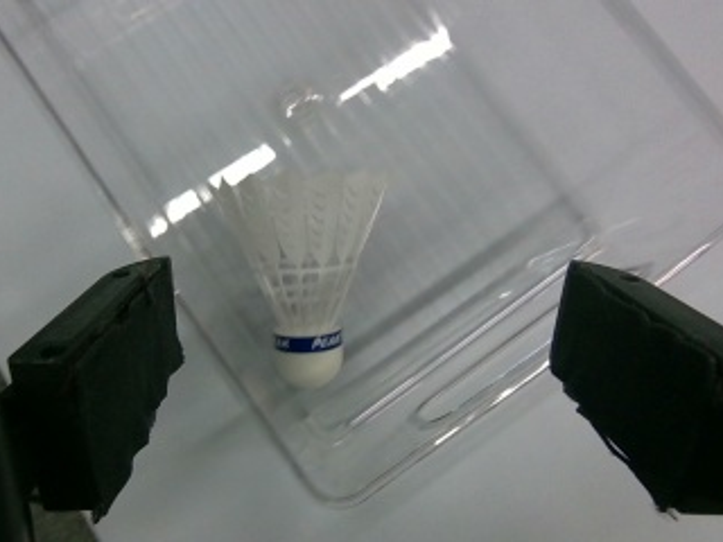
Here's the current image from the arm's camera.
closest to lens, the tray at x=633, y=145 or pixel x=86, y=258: Pixel x=86, y=258
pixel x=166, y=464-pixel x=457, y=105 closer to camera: Pixel x=166, y=464
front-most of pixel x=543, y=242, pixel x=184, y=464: Pixel x=184, y=464
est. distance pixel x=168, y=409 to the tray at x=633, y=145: 23.6 cm
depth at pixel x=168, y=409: 19.6 cm
